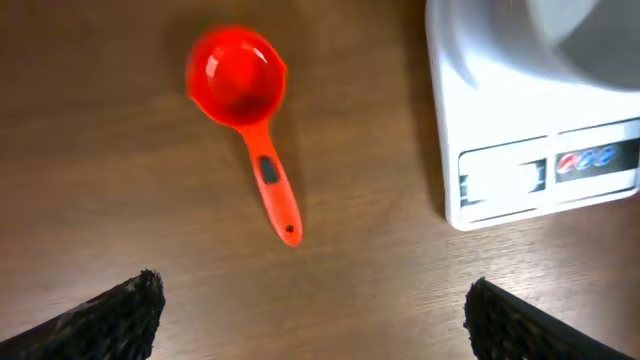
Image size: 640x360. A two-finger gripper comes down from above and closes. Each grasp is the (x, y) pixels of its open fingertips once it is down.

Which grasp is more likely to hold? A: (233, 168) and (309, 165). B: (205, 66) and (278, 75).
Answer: A

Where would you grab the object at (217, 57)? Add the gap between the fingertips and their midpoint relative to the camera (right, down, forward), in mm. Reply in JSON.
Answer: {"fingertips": [[231, 149], [294, 143]], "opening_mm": 44, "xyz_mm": [-41, -24, 232]}

